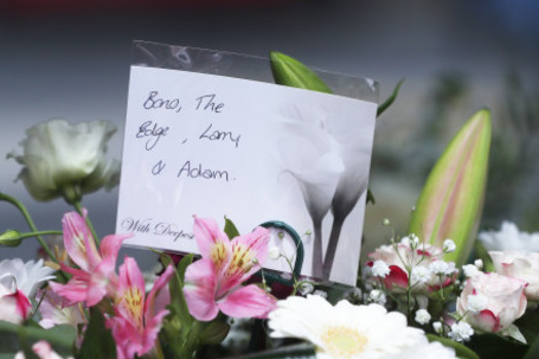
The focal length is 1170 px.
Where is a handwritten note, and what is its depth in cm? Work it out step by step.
Location: (244, 164)
Edges: (126, 140), (365, 187)
Size in the image = √((365 - 126)² + (187 - 140)²) = 244 px
Actual size ≈ 11.4 cm
Distance from the camera = focal length × actual size / size in the image = 1170 × 11.4 / 244 = 54.7 cm
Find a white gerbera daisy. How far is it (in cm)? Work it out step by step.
Location: (344, 335)
Edges: (269, 318), (423, 341)
Size in the image = √((423 - 269)² + (341 - 318)²) = 156 px
Actual size ≈ 6.3 cm
Distance from the camera = focal length × actual size / size in the image = 1170 × 6.3 / 156 = 47.2 cm
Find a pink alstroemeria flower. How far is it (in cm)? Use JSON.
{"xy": [138, 311], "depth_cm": 47.6}
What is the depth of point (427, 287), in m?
0.565
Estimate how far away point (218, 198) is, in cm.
54.7
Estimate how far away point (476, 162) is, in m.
0.614
